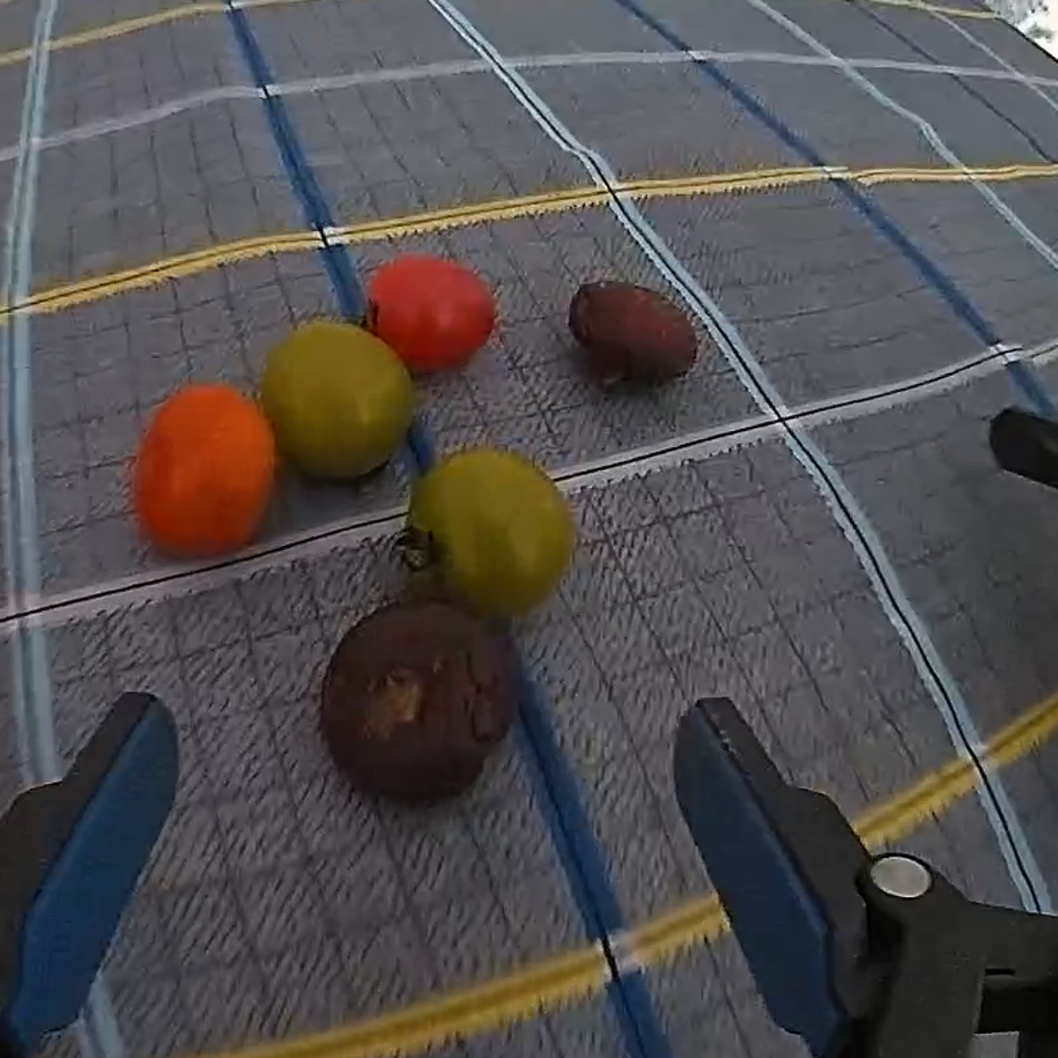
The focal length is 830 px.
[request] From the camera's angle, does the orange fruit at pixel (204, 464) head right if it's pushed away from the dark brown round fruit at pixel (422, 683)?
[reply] no
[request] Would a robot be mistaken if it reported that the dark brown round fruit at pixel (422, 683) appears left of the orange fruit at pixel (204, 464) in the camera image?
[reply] yes
